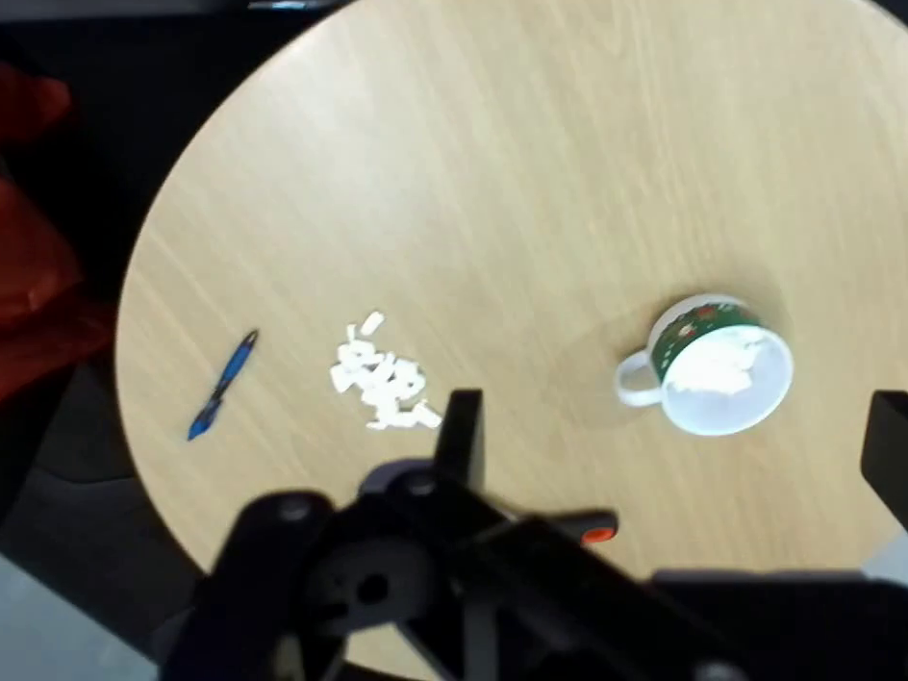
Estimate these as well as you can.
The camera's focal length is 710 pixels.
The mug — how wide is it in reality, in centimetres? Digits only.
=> 13.0
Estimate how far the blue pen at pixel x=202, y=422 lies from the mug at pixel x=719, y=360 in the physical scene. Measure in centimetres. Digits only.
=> 48.9
